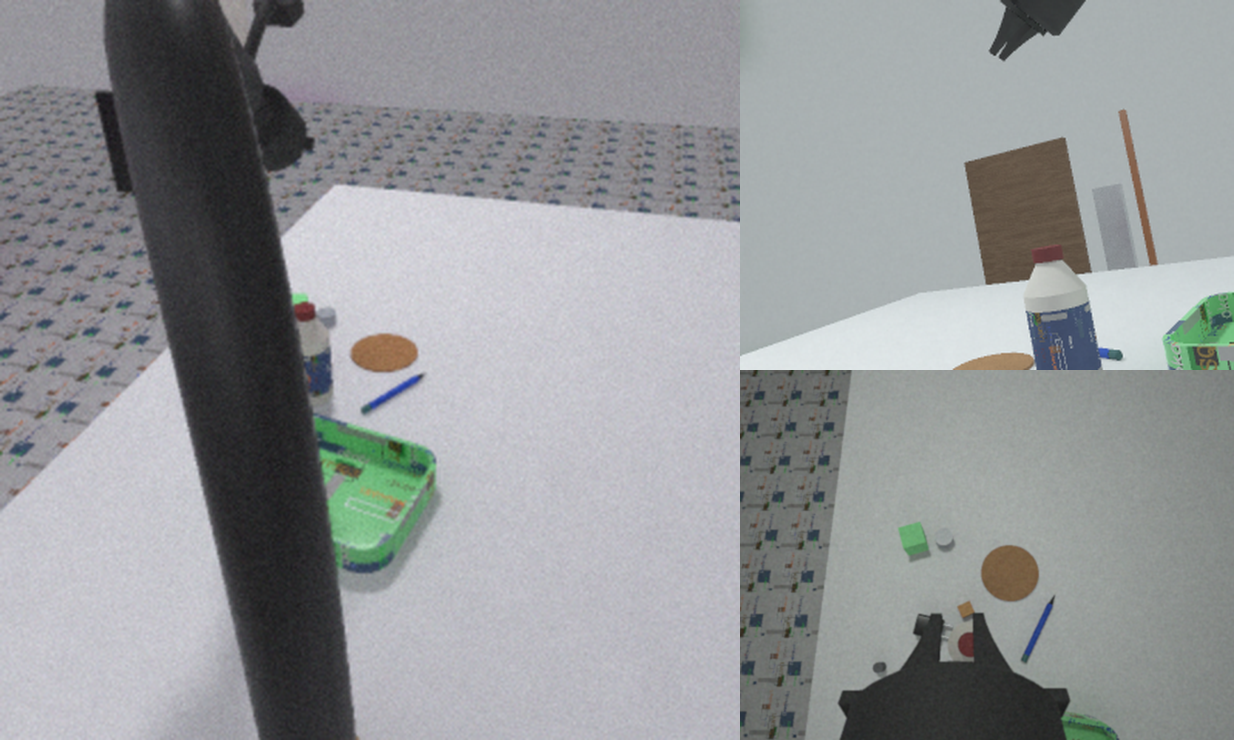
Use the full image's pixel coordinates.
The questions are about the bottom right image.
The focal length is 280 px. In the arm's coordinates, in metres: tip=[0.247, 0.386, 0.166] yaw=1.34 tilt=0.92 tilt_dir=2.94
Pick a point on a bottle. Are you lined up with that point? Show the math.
Bottle: pixel (963, 642)
Spot straight below the gripper: (966, 633)
Gap right in the image: about -0.005 m
Gap up in the image: about -0.011 m
Image right, in the arm's axes = (cos(yaw), sin(yaw)) = (cos(1.34), sin(1.34)) = (0.229, 0.973)
Image up, in the arm's axes = (-sin(yaw), cos(yaw)) = (-0.973, 0.229)
Move = gap right * image right + gap up * image up = -0.005 * (0.229, 0.973) + (-0.011) * (-0.973, 0.229) = (0.010, -0.007) m
Goal = tip + move = (0.247, 0.386) + (0.010, -0.007) = (0.257, 0.379) m
Length of the move = sqrt(0.010^2 + (-0.007)^2) = 0.012 m
Lined up (within 0.02 m)? 0.012 < 0.02, so yes
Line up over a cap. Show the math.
Cap: pixel (879, 667)
Spot straight below the gripper: (966, 633)
Gap right in the image: about -0.143 m
Gap up in the image: about -0.047 m
Image right, in the arm's axes = (cos(yaw), sin(yaw)) = (cos(1.34), sin(1.34)) = (0.229, 0.973)
Image up, in the arm's axes = (-sin(yaw), cos(yaw)) = (-0.973, 0.229)
Move = gap right * image right + gap up * image up = -0.143 * (0.229, 0.973) + (-0.047) * (-0.973, 0.229) = (0.013, -0.150) m
Goal = tip + move = (0.247, 0.386) + (0.013, -0.150) = (0.260, 0.236) m
Length of the move = sqrt(0.013^2 + (-0.150)^2) = 0.151 m
Lined up before moving (within 0.02 m)? 0.151 >= 0.02, so no
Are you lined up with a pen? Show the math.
Pen: pixel (1037, 630)
Spot straight below the gripper: (966, 633)
Gap right in the image: about 0.113 m
Gap up in the image: about 0.010 m
Image right, in the arm's axes = (cos(yaw), sin(yaw)) = (cos(1.34), sin(1.34)) = (0.229, 0.973)
Image up, in the arm's axes = (-sin(yaw), cos(yaw)) = (-0.973, 0.229)
Move = gap right * image right + gap up * image up = 0.113 * (0.229, 0.973) + 0.010 * (-0.973, 0.229) = (0.016, 0.112) m
Goal = tip + move = (0.247, 0.386) + (0.016, 0.112) = (0.263, 0.498) m
Length of the move = sqrt(0.016^2 + 0.112^2) = 0.113 m
Lined up (within 0.02 m)? 0.113 >= 0.02, so no
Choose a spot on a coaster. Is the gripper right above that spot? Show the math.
Coaster: pixel (1009, 573)
Spot straight below the gripper: (966, 633)
Gap right in the image: about 0.072 m
Gap up in the image: about 0.110 m
Image right, in the arm's axes = (cos(yaw), sin(yaw)) = (cos(1.34), sin(1.34)) = (0.229, 0.973)
Image up, in the arm's axes = (-sin(yaw), cos(yaw)) = (-0.973, 0.229)
Move = gap right * image right + gap up * image up = 0.072 * (0.229, 0.973) + 0.110 * (-0.973, 0.229) = (-0.091, 0.095) m
Goal = tip + move = (0.247, 0.386) + (-0.091, 0.095) = (0.156, 0.481) m
Length of the move = sqrt((-0.091)^2 + 0.095^2) = 0.132 m
Lined up (within 0.02 m)? 0.132 >= 0.02, so no
